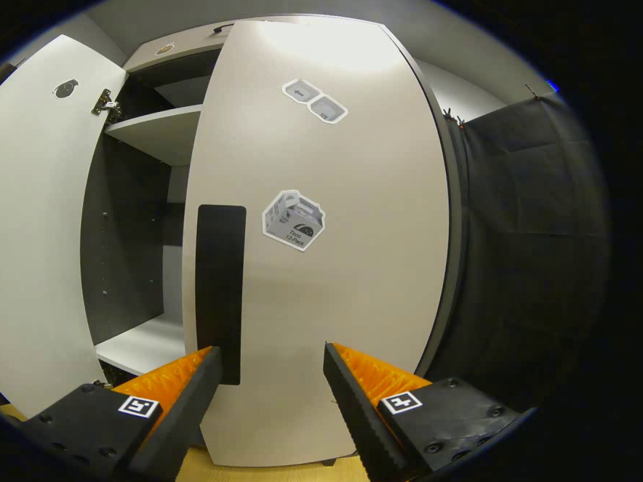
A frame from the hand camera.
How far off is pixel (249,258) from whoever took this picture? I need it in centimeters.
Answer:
about 16.1 cm
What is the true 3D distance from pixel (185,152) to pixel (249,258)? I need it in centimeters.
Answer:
about 40.7 cm
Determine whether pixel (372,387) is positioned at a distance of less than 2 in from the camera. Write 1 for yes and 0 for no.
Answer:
0
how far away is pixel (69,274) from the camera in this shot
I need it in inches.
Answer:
about 7.2 in
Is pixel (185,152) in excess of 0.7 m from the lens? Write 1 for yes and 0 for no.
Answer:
0
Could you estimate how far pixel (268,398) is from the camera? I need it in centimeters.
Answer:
about 16.7 cm
